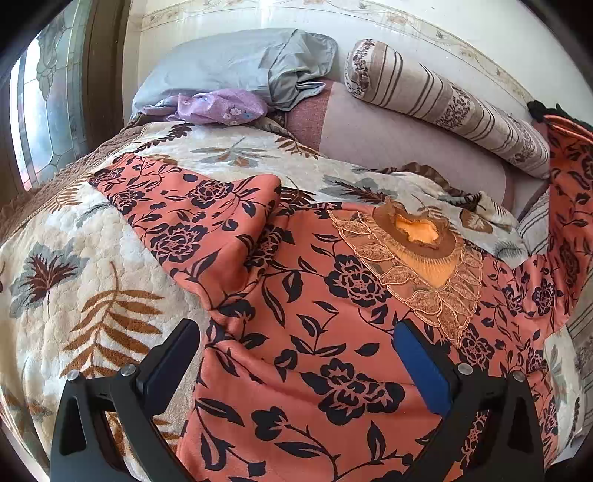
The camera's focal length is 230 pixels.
What is the depth value of pixel (253, 339)?
=> 16.5 centimeters.
Work out how far pixel (252, 311) is from the camera's viewpoint.
=> 17.4 centimeters.
Work out how far pixel (266, 184) is from the camera's viewpoint.
=> 24.9 centimeters.
Now determine: pixel (129, 109) or pixel (302, 312), which is farther from the camera?
=> Pixel (129, 109).
